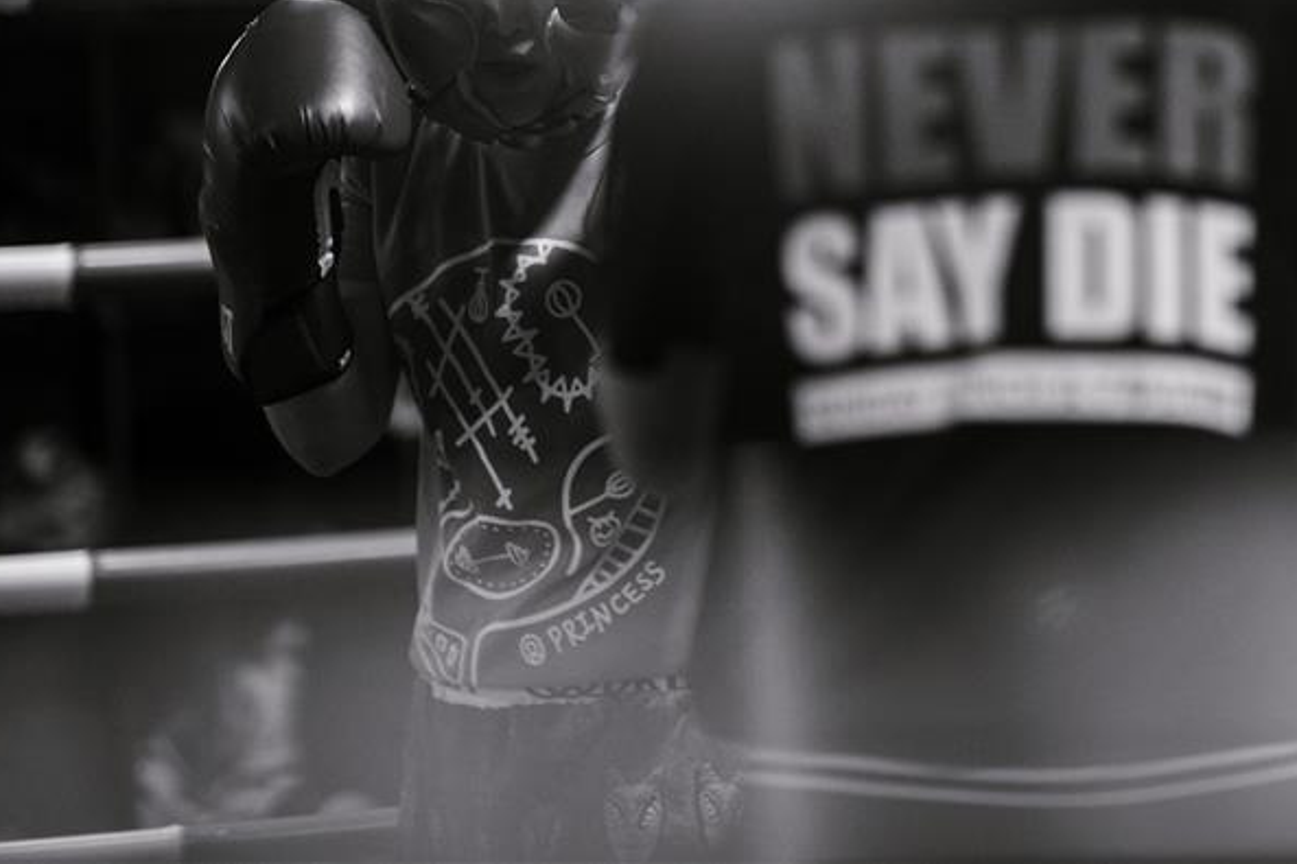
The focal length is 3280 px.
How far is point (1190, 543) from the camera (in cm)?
210.7
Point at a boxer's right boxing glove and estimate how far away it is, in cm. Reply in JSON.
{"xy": [281, 193], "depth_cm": 232.7}
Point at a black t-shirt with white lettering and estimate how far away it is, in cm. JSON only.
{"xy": [1000, 311], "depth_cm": 205.8}
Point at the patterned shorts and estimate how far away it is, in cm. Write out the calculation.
Location: (565, 777)
Edge pixels: (407, 777), (735, 777)
Size in the image = 735 − 407 = 328 px
Real size ≈ 24.0 cm
Distance from the camera = focal length × real size / size in the image = 3280 × 24.0 / 328 = 240.0 cm
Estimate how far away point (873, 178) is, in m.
2.04
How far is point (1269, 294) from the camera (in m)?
2.09
